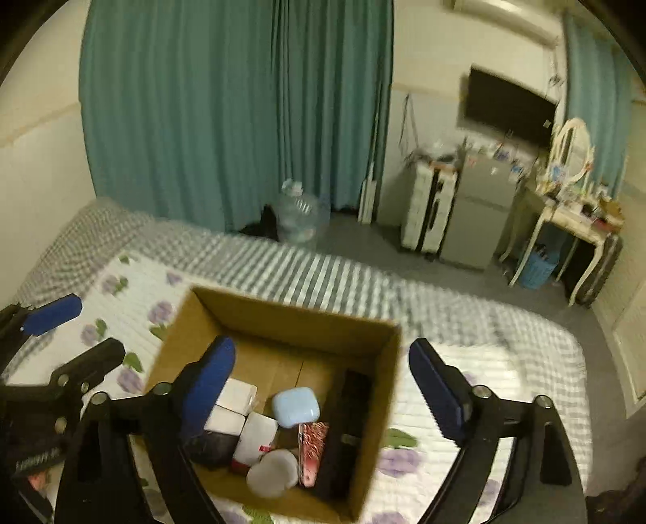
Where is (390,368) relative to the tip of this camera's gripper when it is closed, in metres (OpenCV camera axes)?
(0.059, 0.050, 0.074)

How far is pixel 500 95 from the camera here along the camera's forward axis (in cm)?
104.9

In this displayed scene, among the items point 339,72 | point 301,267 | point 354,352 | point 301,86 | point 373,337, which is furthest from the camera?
point 301,86

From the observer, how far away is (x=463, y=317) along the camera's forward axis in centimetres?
36.0

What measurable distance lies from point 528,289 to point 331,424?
6.399 feet

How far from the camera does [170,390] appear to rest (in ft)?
0.233

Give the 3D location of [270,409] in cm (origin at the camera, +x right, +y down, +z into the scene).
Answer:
(-6.2, 16.4, 25.8)

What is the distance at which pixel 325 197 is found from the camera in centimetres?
215.7

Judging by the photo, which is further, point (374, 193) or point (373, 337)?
point (374, 193)

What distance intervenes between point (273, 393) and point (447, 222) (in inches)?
61.71

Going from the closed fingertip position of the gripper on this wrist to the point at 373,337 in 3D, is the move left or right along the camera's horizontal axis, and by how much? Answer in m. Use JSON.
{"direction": "right", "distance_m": 0.050}

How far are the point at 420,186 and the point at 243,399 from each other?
4.859ft

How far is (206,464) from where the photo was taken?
18.2cm

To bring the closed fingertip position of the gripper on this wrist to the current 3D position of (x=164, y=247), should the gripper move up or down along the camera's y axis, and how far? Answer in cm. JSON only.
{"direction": "up", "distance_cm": 8.6}

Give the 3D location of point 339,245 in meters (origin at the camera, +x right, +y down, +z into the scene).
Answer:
(0.126, -0.187, 1.826)

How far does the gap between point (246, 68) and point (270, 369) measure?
6.092ft

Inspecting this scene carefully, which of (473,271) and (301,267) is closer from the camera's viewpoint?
(301,267)

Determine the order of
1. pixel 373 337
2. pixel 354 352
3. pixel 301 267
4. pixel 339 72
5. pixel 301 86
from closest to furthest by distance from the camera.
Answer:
pixel 373 337 < pixel 354 352 < pixel 301 267 < pixel 339 72 < pixel 301 86

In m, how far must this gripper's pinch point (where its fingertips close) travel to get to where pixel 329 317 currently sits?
0.098

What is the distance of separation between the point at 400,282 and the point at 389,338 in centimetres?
20.2

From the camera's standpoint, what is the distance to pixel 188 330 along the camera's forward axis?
24.1 cm

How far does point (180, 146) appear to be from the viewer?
1.056 meters

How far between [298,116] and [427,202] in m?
1.266

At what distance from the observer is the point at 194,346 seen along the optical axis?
0.254m

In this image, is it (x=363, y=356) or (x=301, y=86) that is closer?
(x=363, y=356)

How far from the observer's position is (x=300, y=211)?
1.501m

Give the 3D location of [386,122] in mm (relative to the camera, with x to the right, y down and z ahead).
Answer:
(485, -1120, 1594)
